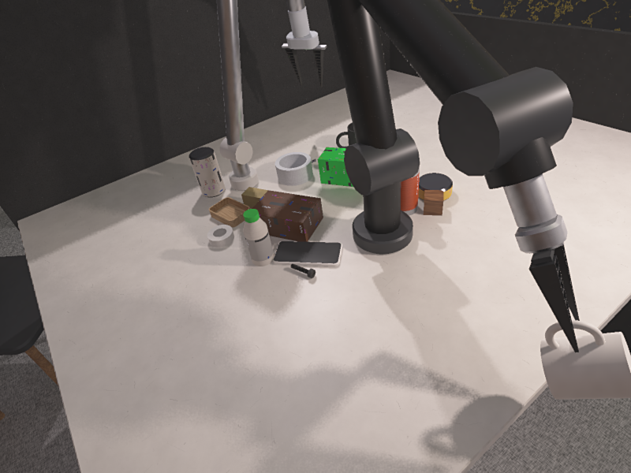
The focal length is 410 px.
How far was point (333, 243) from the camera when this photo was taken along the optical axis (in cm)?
89.2

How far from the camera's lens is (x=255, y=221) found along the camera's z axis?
0.81 meters

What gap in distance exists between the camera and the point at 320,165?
3.474 ft

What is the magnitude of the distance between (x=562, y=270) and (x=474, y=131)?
22.6 cm

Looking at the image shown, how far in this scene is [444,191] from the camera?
0.95 metres

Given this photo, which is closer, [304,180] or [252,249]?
[252,249]

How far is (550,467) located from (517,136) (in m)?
1.20

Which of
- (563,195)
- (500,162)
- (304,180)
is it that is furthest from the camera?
(304,180)

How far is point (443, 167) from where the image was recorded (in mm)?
1085

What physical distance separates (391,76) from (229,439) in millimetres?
1471

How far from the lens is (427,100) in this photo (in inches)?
56.12

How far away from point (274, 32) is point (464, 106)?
1.06 m

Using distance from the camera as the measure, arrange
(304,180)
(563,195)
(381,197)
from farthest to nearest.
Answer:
(304,180) > (563,195) > (381,197)

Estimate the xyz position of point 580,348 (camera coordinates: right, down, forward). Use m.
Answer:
(0.319, 0.136, 0.492)

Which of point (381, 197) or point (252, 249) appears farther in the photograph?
point (252, 249)

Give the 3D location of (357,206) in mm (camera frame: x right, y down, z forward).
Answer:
(103, -72, 997)

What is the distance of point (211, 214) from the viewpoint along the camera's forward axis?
102.6 centimetres

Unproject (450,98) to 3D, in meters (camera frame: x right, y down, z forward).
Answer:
(0.156, -0.159, 0.470)

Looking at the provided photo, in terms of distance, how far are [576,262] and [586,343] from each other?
1.116ft

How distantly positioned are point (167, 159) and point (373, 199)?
800mm

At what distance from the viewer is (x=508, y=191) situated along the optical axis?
48.8cm

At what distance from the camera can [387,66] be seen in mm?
1693
